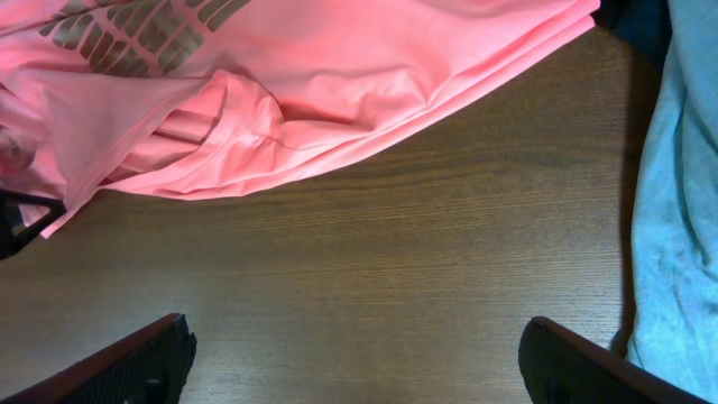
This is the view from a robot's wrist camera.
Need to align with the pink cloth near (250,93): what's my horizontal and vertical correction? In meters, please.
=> 0.090 metres to the left, 0.027 metres up
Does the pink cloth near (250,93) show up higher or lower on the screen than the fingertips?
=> Higher
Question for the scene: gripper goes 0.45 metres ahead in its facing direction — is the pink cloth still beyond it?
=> No
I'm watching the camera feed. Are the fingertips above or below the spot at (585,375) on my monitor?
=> Above
